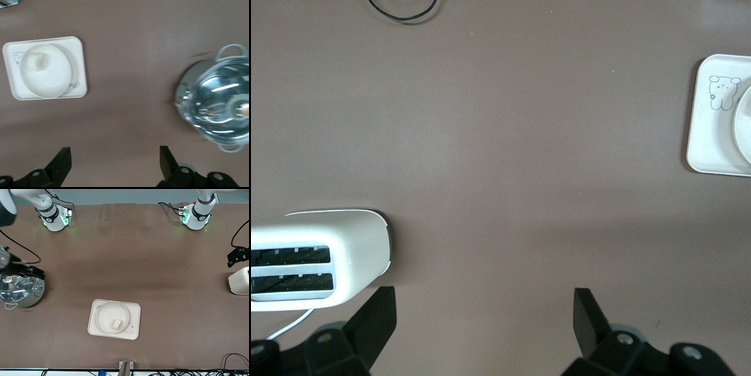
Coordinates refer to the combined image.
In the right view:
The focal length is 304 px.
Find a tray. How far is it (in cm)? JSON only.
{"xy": [712, 133], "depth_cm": 57.6}
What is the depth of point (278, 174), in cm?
58.9
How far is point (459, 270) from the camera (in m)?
0.604
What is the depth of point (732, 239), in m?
0.598
